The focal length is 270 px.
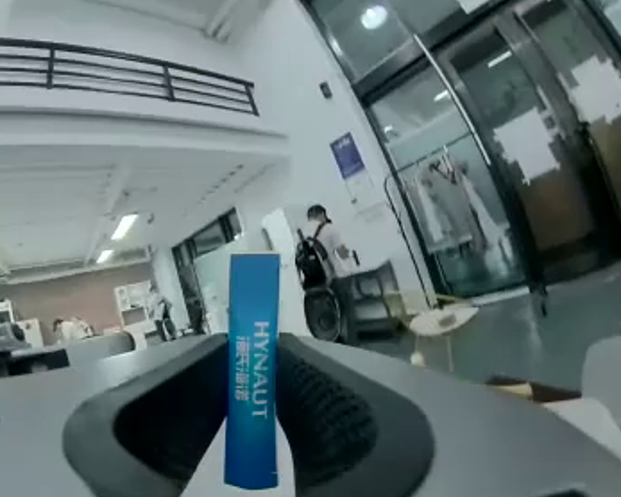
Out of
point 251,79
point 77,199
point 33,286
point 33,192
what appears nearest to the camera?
point 33,192

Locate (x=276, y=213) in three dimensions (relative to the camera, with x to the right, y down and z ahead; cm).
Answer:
(-38.0, -39.4, 304.9)

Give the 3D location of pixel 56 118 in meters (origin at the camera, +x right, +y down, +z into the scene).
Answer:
(-1.869, -0.919, 1.321)

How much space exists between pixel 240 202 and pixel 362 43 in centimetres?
268.4

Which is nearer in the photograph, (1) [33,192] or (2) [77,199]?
(1) [33,192]

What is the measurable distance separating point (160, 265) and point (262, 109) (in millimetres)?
3935

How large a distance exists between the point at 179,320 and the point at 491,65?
639.0cm

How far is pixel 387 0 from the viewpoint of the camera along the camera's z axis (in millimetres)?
2270

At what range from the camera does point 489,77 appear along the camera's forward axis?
6.518 feet

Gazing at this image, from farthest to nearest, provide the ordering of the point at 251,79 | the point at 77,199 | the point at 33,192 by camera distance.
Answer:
the point at 251,79, the point at 77,199, the point at 33,192

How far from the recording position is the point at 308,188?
313.0 cm

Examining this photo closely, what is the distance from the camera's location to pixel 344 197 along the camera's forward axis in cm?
288.6

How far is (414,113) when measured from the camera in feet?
8.225

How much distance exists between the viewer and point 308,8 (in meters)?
2.779

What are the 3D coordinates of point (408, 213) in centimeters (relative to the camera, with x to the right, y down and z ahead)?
(100.1, -33.4, 273.2)

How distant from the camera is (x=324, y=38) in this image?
9.127 ft

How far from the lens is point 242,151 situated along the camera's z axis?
2.635 meters

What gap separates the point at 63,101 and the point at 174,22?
2506mm

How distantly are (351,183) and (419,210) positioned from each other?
0.738m

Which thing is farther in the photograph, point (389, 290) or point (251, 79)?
point (251, 79)

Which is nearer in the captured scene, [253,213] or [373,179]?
[373,179]

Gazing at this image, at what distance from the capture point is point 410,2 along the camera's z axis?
2146 millimetres

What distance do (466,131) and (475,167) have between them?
337 mm
